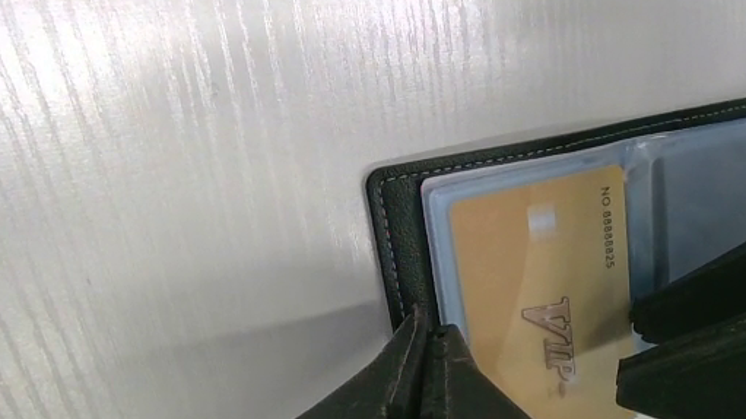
From the viewpoint of someone looking back toward the camera, is the gold card at column 542, row 247 on their left or right?
Left.
Which vertical edge of the frame is not the closest one to the gold card at column 542, row 247, left or right?
Left.
